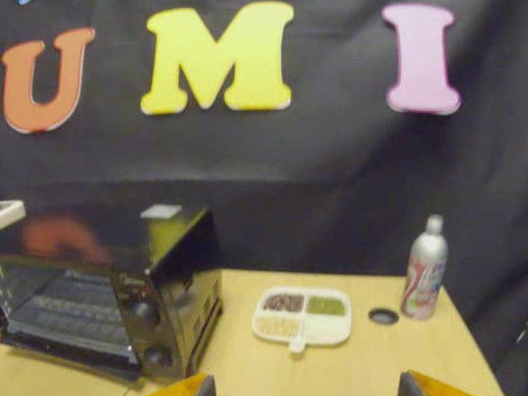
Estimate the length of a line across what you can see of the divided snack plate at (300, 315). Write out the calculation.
True size ≈ 16.4 cm
Opposite edges: (254, 317), (350, 323)
Size in pixels = √((350 − 254)² + (323 − 317)²) = 96 px
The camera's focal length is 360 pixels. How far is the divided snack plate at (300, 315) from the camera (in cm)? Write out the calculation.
Depth = focal length × true size / size in pixels = 360 × 16.4 / 96 = 61.5 cm
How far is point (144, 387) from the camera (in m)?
0.435
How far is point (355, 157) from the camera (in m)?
0.802
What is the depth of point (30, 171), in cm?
77.6
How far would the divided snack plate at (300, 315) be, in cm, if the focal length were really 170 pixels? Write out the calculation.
Depth = focal length × true size / size in pixels = 170 × 16.4 / 96 = 29.0 cm
